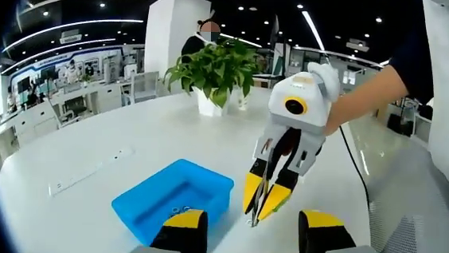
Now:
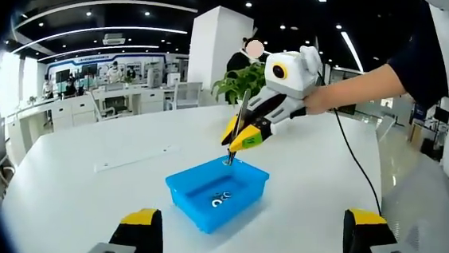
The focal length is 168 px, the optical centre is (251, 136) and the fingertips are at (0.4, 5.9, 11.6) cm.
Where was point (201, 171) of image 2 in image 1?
[154, 184]
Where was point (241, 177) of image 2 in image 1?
[202, 184]
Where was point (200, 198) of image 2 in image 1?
[155, 219]
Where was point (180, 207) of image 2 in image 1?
[134, 233]
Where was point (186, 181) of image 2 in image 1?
[137, 200]
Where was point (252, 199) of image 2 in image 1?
[219, 212]
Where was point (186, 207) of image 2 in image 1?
[139, 235]
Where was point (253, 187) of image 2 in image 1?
[216, 201]
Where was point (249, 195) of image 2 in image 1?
[213, 211]
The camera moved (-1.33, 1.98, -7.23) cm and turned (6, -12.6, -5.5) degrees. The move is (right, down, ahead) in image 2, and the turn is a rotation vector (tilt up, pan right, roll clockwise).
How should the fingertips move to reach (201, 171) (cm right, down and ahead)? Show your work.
In image 1: (154, 184)
Lens distortion: too large to triangulate
Depth ≈ 33.0 cm
Right of the camera ≈ -10.4 cm
Down from the camera ≈ 7.4 cm
Offset = (right, down, depth) - fingertips = (-10.4, 7.4, 33.0) - (0.4, 5.9, 11.6) = (-10.8, 1.5, 21.4) cm
Is that point where the fingertips would close? no
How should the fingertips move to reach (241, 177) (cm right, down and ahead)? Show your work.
In image 1: (202, 184)
Lens distortion: small
Corrected for the turn = (202, 184) rotated by (-6, 12.6, 5.5) degrees = (234, 198)
Disparity in y = 198 - 177 = 21 px
Pixels from centre = 198 - 136 = 62 px
Depth = (focal length · move down - pixels from centre · move ahead) / disparity = (168 · 1.98 - 62 · (-7.23)) / 21 = (332.64 - (-448.26)) / 21 = 780.9 / 21 = 37.2 cm
Right of the camera ≈ -2.3 cm
Down from the camera ≈ 9.4 cm
Offset = (right, down, depth) - fingertips = (-2.3, 9.4, 37.2) - (0.4, 5.9, 11.6) = (-2.7, 3.5, 25.6) cm
Is that point where the fingertips would close? no
